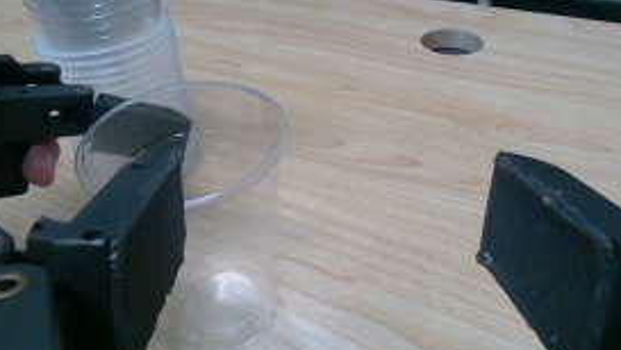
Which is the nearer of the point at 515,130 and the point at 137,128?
the point at 137,128

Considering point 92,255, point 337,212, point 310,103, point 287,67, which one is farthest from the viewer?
point 287,67

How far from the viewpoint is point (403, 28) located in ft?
1.42

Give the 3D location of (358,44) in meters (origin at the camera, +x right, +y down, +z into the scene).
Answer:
(0.039, -0.110, 0.414)

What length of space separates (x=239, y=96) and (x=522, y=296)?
128 mm

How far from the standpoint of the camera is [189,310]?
0.18 metres

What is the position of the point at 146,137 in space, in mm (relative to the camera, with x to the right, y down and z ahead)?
(-66, -15, 196)

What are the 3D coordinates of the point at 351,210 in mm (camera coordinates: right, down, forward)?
(21, 19, 265)

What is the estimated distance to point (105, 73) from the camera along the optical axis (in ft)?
0.74

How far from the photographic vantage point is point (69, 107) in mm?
194

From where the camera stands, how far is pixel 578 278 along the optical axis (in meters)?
0.07

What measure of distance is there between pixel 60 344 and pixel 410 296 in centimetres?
18.3

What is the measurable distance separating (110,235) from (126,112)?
13.1 cm

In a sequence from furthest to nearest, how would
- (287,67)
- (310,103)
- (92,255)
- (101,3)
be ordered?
(287,67) → (310,103) → (101,3) → (92,255)

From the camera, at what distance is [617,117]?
0.32 metres

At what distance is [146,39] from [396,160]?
15.5 centimetres

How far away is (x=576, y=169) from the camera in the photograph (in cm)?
28.4

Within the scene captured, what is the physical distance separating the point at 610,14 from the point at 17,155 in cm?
203.7

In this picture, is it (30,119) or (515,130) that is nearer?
(30,119)

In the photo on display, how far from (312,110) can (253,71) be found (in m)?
0.07

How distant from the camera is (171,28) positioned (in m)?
0.25

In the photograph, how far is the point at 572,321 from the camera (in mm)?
77

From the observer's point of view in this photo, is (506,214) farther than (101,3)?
No
